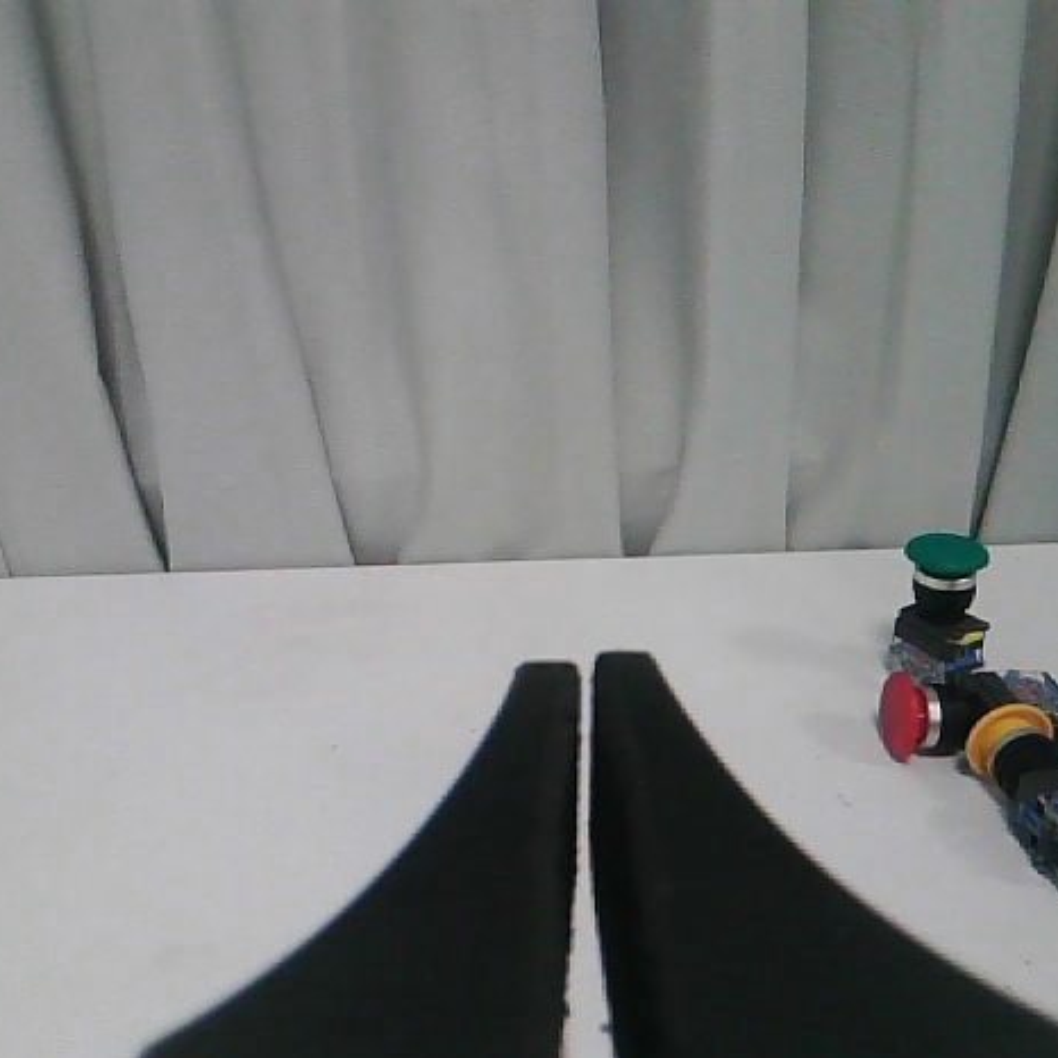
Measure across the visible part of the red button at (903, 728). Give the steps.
Physical size ≈ 3.9 cm
Edges: (903, 673), (903, 761)
Apparent size = 761 - 673 = 88 px
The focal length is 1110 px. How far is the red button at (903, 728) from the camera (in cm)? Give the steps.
Distance = focal length * physical size / apparent size = 1110 * 3.9 / 88 = 49.2 cm
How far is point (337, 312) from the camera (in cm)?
64.2
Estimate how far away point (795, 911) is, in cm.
7.1
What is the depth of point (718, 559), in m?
0.712
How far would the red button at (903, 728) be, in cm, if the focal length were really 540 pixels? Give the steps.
Distance = focal length * physical size / apparent size = 540 * 3.9 / 88 = 23.9 cm
